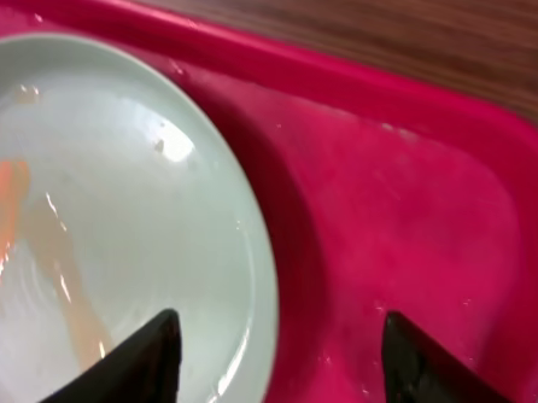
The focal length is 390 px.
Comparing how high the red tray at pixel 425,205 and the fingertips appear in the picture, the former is higher.
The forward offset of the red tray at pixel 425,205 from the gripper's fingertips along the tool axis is 2 in.
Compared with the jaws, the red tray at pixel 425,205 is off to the right.
